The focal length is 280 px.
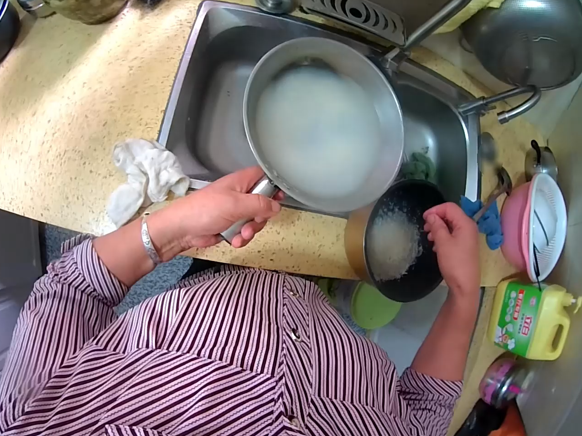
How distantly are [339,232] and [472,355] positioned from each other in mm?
667

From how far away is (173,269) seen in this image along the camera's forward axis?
3.798 feet

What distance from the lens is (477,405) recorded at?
2.213 ft

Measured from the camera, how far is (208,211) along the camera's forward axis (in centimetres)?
27.7

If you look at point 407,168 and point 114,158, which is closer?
point 114,158

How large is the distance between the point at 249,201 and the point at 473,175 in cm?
62.9

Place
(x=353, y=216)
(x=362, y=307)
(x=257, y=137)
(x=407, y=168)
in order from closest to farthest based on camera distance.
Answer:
(x=257, y=137), (x=353, y=216), (x=407, y=168), (x=362, y=307)

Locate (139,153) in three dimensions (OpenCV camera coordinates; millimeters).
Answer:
(-246, -105, 405)

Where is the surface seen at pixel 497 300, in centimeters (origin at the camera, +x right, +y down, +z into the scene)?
(61.8, 24.9, 64.0)

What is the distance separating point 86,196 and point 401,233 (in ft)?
1.91

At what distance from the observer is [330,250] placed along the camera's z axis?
510 millimetres

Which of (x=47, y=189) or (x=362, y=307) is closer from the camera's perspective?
(x=47, y=189)

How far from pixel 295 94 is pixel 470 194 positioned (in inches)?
21.27

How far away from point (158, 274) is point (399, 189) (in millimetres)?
1072

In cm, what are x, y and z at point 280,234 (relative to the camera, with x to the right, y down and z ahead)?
(-1.8, 2.9, 48.6)

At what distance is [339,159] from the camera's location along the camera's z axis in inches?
15.37

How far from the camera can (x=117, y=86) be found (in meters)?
0.40

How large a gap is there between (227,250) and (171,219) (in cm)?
19.4

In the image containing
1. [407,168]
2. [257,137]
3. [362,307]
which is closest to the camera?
[257,137]

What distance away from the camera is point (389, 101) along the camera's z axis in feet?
1.28

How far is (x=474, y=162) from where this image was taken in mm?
621

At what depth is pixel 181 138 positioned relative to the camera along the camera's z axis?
455 mm
